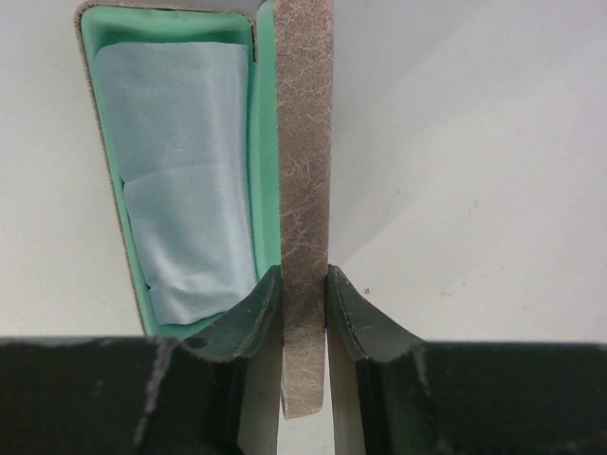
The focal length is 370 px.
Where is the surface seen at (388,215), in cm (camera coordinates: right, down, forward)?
(4.9, -0.9, 22.5)

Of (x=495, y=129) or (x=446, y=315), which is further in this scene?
(x=446, y=315)

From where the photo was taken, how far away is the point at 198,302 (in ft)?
0.703

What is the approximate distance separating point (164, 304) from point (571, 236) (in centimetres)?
28.0

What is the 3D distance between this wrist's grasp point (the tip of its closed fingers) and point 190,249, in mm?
81

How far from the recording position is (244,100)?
0.180 metres

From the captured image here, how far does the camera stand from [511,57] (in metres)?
0.203

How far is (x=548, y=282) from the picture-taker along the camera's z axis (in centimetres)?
28.0

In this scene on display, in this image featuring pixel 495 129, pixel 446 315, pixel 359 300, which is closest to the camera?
pixel 359 300

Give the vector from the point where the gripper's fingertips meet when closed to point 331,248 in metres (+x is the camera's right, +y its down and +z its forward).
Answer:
(0.016, -0.005, 0.076)

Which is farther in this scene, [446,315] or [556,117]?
[446,315]

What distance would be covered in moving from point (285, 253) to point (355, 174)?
4.08 inches

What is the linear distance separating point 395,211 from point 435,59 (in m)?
0.086

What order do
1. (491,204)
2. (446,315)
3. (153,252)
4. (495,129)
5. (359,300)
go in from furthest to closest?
(446,315)
(491,204)
(495,129)
(153,252)
(359,300)

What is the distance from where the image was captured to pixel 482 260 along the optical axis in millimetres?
256

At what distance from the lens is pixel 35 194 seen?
180 millimetres

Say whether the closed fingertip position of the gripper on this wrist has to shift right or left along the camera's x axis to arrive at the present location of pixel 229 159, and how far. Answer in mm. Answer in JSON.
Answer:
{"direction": "left", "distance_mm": 38}

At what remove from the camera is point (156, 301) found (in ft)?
0.685

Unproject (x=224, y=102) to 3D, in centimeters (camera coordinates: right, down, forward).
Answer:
(-4.0, -6.1, 17.7)

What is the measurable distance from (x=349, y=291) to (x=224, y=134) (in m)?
0.111

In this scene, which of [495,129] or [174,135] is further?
[495,129]

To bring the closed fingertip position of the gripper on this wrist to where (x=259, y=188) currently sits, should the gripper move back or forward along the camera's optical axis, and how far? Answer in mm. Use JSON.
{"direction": "forward", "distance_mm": 47}

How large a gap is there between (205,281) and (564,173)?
0.239 metres

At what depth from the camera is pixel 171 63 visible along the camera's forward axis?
16.7cm

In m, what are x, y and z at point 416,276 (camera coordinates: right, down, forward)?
(0.073, 0.031, 0.249)

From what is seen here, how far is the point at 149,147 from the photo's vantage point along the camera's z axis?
0.178m
